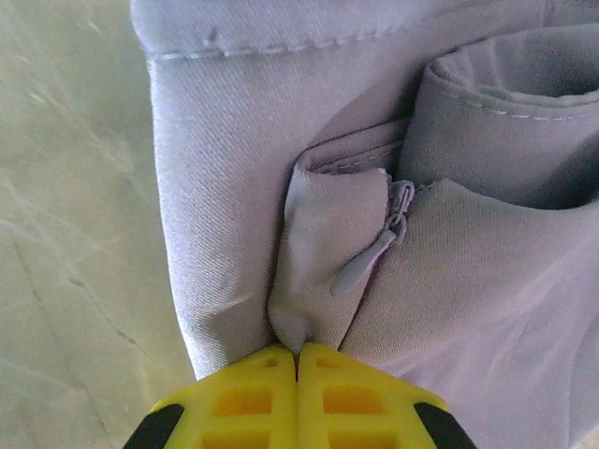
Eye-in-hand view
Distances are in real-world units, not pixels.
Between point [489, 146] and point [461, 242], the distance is 2 centimetres.
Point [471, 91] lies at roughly 7 centimetres from the camera.
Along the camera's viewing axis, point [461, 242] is 8 centimetres out.
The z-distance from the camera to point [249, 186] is 7 centimetres.
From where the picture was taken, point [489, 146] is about 8 centimetres away.
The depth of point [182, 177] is 6 centimetres.
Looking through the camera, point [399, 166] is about 8 centimetres away.
